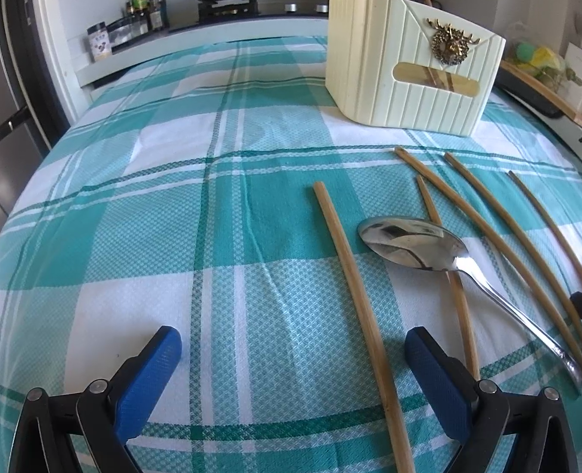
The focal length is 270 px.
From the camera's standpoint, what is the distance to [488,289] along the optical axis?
0.113 meters

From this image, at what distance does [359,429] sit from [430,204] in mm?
134

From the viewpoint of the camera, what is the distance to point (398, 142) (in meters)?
0.203

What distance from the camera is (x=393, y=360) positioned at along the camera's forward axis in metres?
0.099

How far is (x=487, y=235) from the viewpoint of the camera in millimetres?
139

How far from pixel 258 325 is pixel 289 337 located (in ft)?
0.048

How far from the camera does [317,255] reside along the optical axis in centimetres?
13.4

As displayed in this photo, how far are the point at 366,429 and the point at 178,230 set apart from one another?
0.139m

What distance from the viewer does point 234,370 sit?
0.098 metres

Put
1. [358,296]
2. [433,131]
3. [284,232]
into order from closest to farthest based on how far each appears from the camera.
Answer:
1. [358,296]
2. [284,232]
3. [433,131]

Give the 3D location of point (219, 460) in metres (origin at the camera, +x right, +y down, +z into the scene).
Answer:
(-0.028, 0.086, 0.073)

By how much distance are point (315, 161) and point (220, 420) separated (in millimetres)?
166

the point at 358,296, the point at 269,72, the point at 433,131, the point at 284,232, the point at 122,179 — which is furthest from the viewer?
the point at 269,72

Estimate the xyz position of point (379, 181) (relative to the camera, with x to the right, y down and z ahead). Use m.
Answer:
(0.060, -0.038, 0.170)

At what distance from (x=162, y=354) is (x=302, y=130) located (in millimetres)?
192

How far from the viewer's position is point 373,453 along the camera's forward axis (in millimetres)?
74

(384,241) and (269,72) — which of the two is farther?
(269,72)

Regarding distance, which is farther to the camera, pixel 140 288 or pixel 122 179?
pixel 122 179

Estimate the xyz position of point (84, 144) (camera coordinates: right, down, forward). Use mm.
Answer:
(-244, -115, 231)

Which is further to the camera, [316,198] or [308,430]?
[316,198]

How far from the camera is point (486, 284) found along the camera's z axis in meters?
0.116

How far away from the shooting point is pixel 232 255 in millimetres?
134
